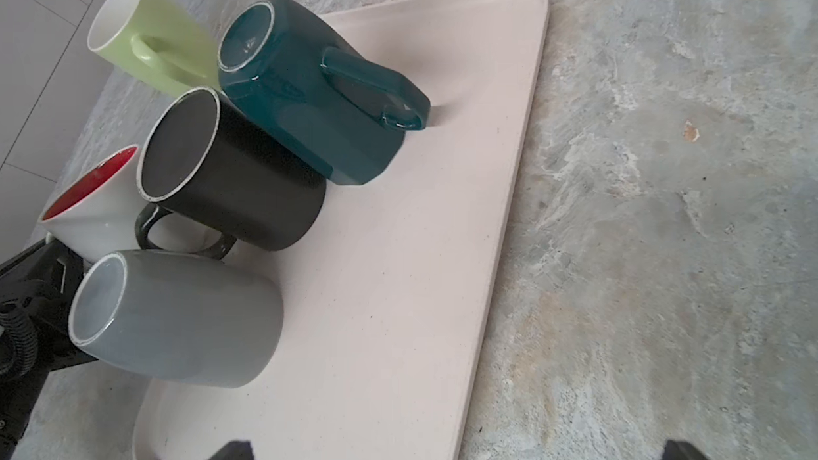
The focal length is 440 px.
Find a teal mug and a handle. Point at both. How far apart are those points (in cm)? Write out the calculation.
Teal mug: pixel (338, 106), depth ≈ 28.9 cm
Handle: pixel (381, 81), depth ≈ 27.8 cm
Offset across the image ≈ 3.3 cm
Depth offset = 28.9 - 27.8 = 1.1 cm
Total distance = √(offset across the image² + depth offset²) = √(3.3² + 1.1²) = 3.5 cm
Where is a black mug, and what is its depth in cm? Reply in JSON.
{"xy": [219, 175], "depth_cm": 28.7}
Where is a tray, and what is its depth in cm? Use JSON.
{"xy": [351, 416], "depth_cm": 27.8}
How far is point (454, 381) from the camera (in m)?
0.256
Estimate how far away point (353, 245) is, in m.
0.327
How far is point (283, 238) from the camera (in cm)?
34.7
